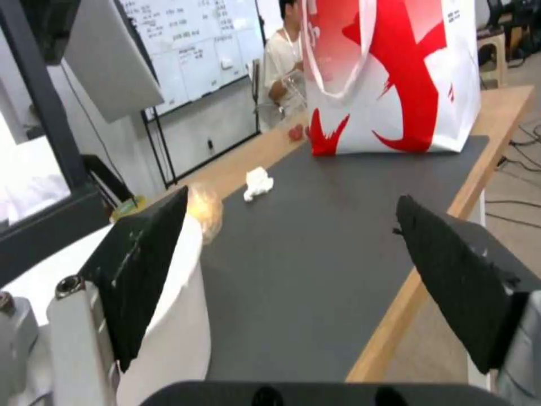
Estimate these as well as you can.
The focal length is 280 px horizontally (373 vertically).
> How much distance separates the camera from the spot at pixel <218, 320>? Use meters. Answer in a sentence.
The spot at pixel <218, 320> is at a depth of 0.311 meters.
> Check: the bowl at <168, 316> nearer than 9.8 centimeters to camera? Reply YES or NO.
NO.
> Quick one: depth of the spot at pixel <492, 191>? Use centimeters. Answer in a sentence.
The estimated depth of the spot at pixel <492, 191> from the camera is 168.5 centimeters.
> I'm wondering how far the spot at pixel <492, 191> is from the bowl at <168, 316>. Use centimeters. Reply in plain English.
Straight-line distance, the bowl at <168, 316> to the spot at pixel <492, 191>: 209.1 centimeters.
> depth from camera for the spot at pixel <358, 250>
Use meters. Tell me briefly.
The spot at pixel <358, 250> sits 0.334 meters from the camera.
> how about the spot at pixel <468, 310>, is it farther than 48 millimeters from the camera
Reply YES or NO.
YES.
